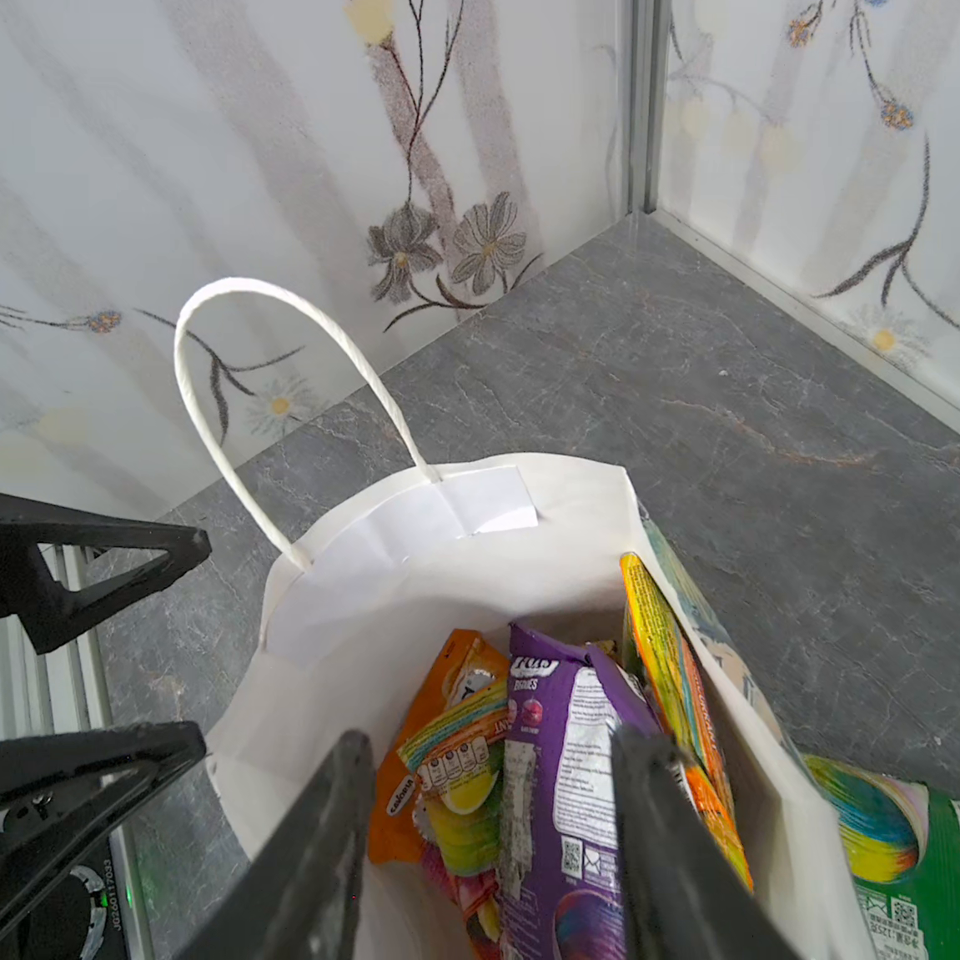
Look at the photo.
Question: If the hand keeps moving straight where it points, how far until the fingertips are level with the purple snack packet at (565, 756)?
Answer: about 10.2 cm

Question: Advance the TCP 20 cm along its approach direction: would it remain short of the green packet at (946, 861)?
Answer: no

Question: Move the jaws to point at the green packet at (946, 861): how far each way?
Answer: 25.4 cm right, then 24.5 cm down

Question: I need to center on the purple snack packet at (565, 756). Shift left or right?
Answer: right

